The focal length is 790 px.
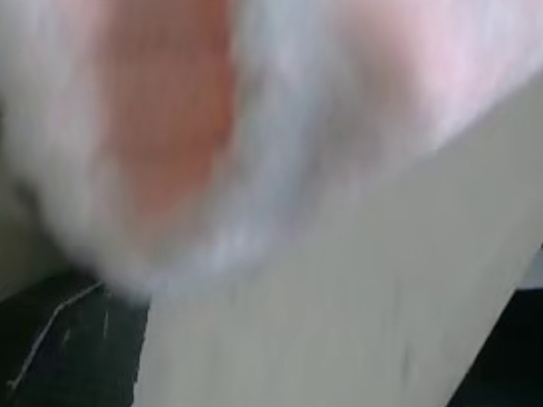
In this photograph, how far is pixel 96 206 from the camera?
8.2 cm

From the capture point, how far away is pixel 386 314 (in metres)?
0.160

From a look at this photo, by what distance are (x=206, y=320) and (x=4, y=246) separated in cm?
3.5

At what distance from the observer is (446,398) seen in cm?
19.1

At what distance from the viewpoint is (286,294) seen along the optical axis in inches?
5.02

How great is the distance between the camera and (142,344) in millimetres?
93

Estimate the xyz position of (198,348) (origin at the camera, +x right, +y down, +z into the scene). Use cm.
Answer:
(-1.0, 2.0, 10.8)

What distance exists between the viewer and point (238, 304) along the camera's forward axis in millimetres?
115

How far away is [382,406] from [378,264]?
0.032 m

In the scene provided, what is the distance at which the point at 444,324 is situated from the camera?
7.29 inches

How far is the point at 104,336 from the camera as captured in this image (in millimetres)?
80

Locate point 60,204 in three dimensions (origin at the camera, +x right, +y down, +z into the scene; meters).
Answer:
(-0.021, 0.000, 0.081)

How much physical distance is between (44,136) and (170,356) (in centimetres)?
3.6

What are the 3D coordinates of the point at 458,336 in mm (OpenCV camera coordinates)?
(47, 33, 193)

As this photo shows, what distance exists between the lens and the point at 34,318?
74 mm

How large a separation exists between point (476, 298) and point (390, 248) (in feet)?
0.181
